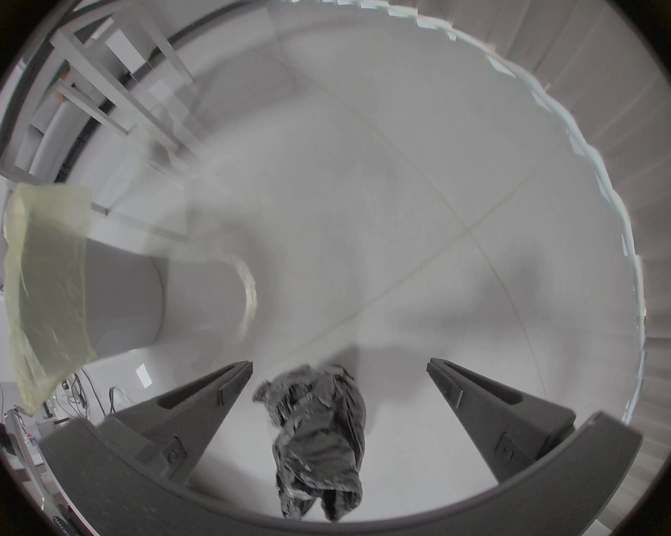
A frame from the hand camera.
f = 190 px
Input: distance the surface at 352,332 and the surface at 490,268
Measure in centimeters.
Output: 21.2 cm.
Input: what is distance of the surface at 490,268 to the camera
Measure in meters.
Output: 0.219 m.
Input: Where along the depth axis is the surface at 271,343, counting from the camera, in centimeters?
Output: 23.1 cm.
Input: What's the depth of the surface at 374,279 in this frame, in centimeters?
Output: 23.1 cm.
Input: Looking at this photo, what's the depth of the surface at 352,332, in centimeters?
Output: 22.5 cm.
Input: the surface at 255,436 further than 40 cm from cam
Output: No.
